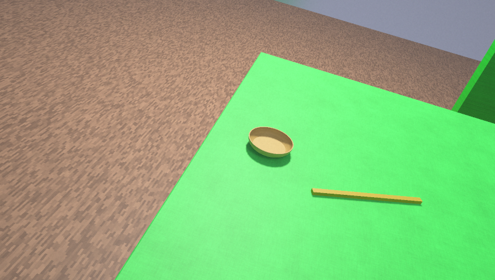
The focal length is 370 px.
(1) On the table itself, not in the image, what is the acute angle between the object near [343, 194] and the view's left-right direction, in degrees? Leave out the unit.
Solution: 7
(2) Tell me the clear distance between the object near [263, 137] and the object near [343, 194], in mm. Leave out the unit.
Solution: 76
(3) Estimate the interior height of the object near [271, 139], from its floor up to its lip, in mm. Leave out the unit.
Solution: 14
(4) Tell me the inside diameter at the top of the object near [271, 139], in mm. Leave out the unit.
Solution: 77
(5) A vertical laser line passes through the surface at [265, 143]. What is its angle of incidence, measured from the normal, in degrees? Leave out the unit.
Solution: 0
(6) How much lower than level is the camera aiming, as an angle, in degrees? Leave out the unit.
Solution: 34
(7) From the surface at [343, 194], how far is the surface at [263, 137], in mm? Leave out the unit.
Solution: 175
